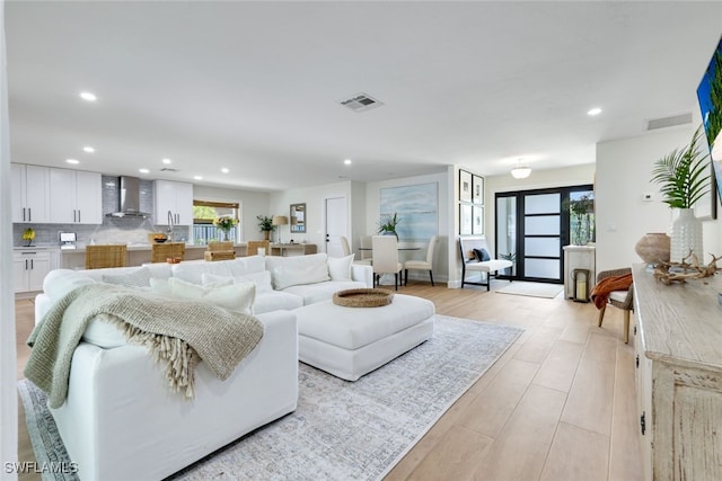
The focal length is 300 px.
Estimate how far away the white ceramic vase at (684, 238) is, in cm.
191.0
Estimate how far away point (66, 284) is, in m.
1.95
